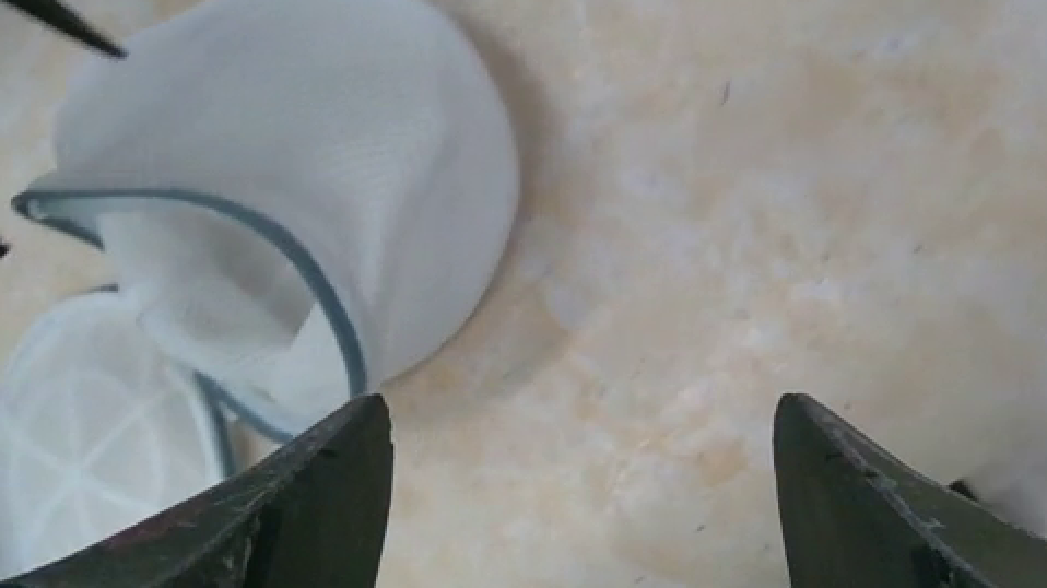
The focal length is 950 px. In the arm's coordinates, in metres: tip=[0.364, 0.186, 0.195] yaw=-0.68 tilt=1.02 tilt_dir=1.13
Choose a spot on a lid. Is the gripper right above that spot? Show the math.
Lid: pixel (101, 442)
Spot straight below the gripper: (778, 399)
Gap right in the picture ≈ -0.294 m
Gap up in the picture ≈ -0.023 m
Picture right, in the arm's axes = (cos(yaw), sin(yaw)) = (cos(-0.68), sin(-0.68)) = (0.778, -0.629)
Picture up, in the arm's axes = (-sin(yaw), cos(yaw)) = (0.629, 0.778)
Move = gap right · picture right + gap up · picture up = -0.294 · (0.778, -0.629) + (-0.023) · (0.629, 0.778) = (-0.243, 0.167) m
Target = tip + move = (0.364, 0.186) + (-0.243, 0.167) = (0.121, 0.353) m
Length of the move = √((-0.243)² + 0.167²) = 0.295 m
Lined up (within 0.02 m)? 0.295 ≥ 0.02, so no
